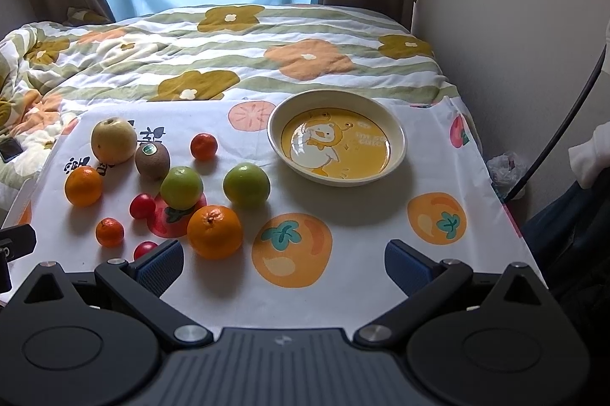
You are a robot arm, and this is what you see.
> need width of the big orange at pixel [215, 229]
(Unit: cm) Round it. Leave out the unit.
6
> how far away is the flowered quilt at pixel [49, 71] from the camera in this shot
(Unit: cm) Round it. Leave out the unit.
94
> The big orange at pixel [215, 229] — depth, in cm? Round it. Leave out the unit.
31
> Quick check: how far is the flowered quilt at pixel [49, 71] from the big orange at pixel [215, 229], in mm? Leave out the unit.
1142
